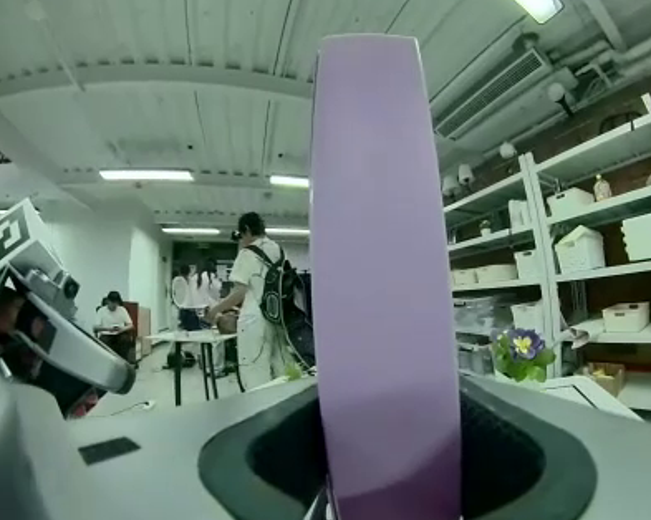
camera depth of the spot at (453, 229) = 307 centimetres
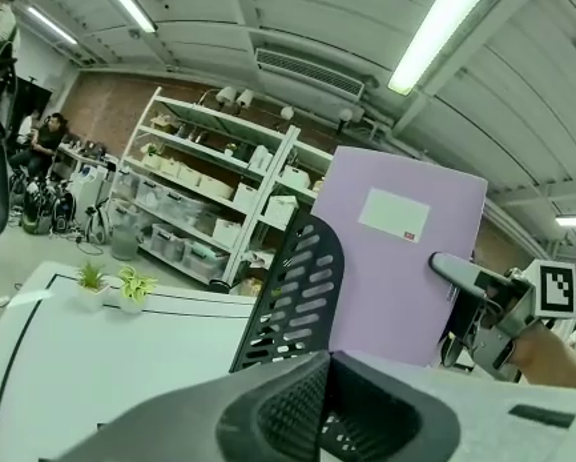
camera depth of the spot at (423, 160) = 214 centimetres
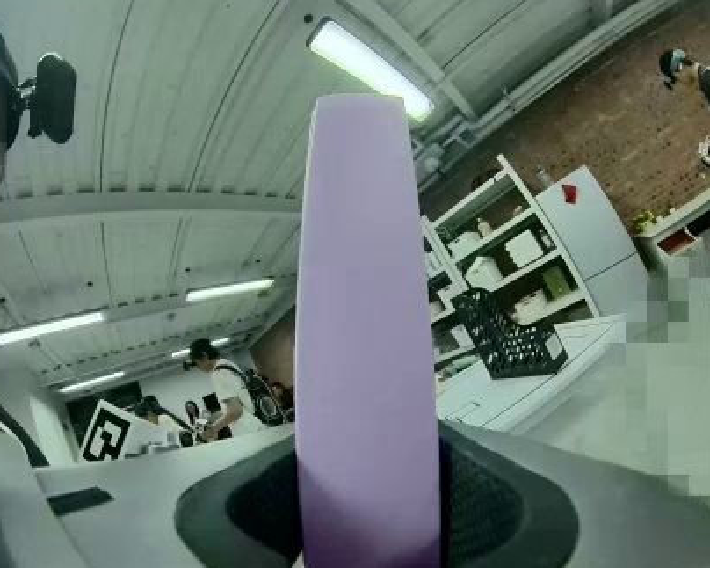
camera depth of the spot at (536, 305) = 215 centimetres
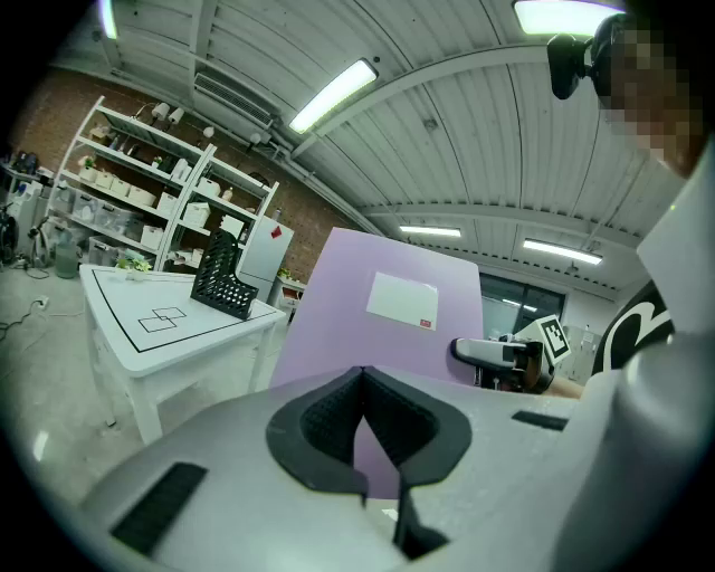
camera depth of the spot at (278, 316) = 85 centimetres
